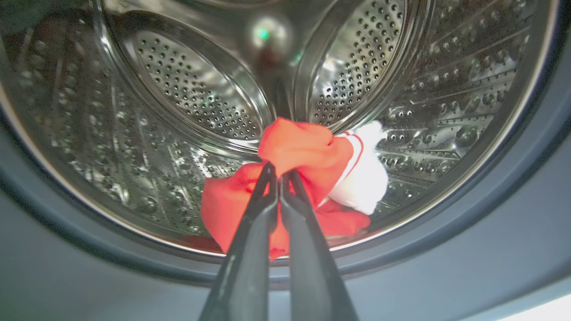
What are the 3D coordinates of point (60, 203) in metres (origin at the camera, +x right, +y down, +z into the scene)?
(-0.146, 0.032, 0.136)

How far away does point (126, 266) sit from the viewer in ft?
0.555

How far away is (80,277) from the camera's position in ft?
0.442

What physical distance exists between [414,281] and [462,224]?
2.47 inches

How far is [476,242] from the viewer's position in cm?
15.8

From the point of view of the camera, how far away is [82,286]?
13.3 centimetres

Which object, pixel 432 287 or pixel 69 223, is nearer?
pixel 69 223

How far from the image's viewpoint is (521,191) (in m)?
0.136

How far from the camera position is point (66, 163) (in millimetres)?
150

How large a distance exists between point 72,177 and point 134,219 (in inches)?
2.53

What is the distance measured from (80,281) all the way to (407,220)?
0.267 m

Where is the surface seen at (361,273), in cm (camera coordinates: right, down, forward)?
(7.6, 11.8, 21.4)

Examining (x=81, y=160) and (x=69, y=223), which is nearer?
(x=69, y=223)

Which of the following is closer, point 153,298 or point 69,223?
point 69,223

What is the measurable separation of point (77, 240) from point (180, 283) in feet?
0.294

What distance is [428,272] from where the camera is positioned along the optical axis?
0.179 m

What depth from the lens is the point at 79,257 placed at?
0.455ft
